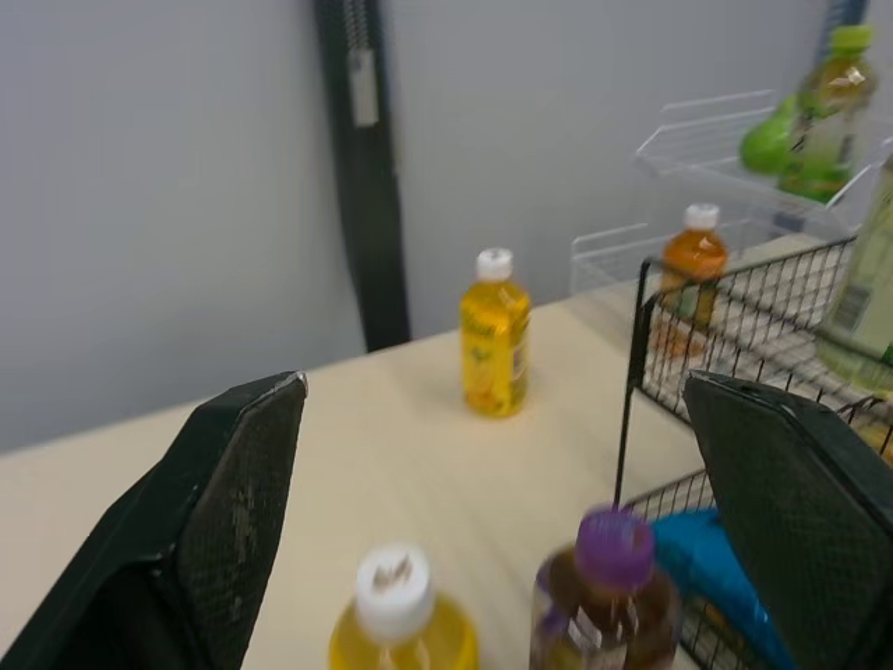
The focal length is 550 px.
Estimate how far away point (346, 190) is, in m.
0.675
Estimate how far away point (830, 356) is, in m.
0.275
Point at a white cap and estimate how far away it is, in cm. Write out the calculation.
Position in the image: (395, 592)
Opposite edges: (356, 593), (434, 593)
Size in the image = 434 − 356 = 78 px
True size ≈ 3.0 cm
Depth = focal length × true size / size in the image = 550 × 3.0 / 78 = 21.2 cm
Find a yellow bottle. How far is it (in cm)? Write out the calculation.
Position in the image: (494, 307)
Opposite edges: (494, 249), (494, 415)
Size in the image = 415 − 249 = 166 px
True size ≈ 15.4 cm
Depth = focal length × true size / size in the image = 550 × 15.4 / 166 = 51.0 cm
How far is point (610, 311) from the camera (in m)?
0.670
